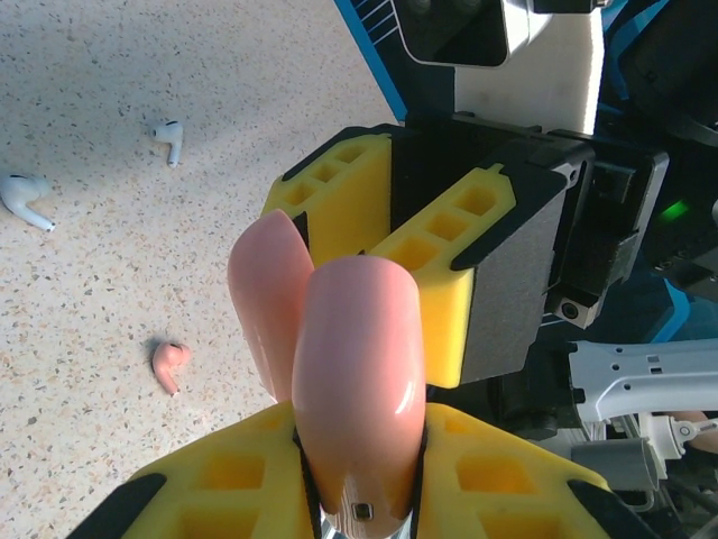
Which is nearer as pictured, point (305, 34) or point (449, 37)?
point (449, 37)

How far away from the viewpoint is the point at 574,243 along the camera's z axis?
132 millimetres

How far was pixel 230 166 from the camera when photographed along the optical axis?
1.171 feet

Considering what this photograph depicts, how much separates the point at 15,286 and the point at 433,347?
22.8cm

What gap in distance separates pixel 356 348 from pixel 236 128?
35.5 centimetres

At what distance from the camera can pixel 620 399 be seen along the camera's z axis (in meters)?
0.372

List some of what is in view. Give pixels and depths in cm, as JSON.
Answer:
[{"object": "white earbud", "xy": [22, 199], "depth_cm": 22.8}]

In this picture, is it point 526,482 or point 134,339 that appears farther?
point 134,339

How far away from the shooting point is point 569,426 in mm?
407

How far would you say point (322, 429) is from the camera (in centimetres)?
6.1

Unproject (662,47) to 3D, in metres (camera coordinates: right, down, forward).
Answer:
(0.111, -0.081, 0.158)

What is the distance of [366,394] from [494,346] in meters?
0.066

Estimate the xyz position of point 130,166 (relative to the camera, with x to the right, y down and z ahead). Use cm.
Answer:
(-15.3, -6.8, 29.0)

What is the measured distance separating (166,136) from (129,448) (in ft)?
0.673

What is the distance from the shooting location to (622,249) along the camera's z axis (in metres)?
0.125

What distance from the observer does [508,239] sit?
98mm

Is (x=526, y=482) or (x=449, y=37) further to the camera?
(x=449, y=37)

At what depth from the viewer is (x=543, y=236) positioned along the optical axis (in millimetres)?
107
